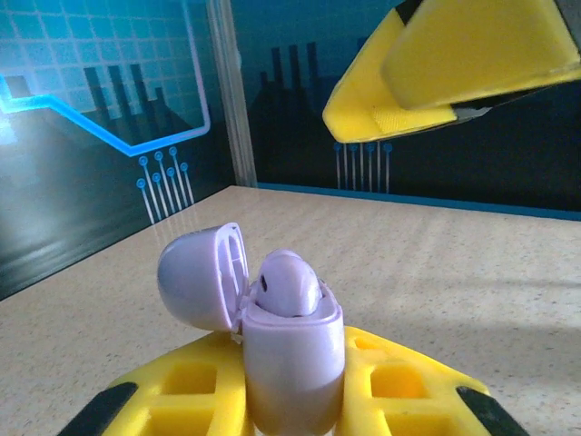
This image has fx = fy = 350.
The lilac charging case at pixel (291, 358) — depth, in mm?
Around 61 mm.
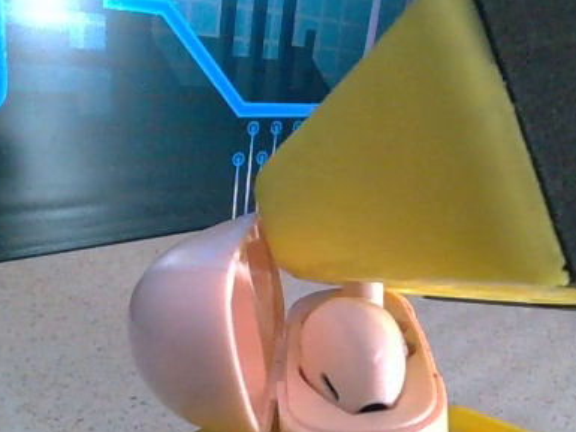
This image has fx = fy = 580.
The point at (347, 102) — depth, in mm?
Around 67 mm.
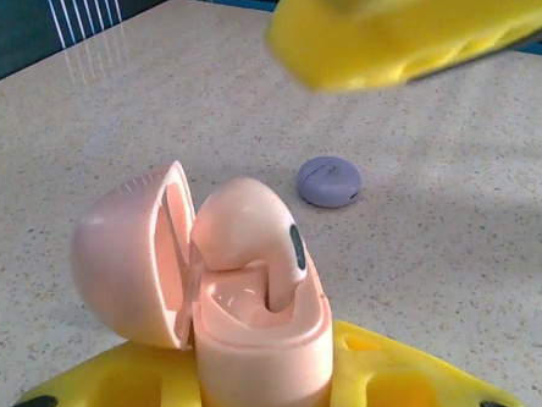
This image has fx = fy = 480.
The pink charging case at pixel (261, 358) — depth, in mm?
Around 61 mm.
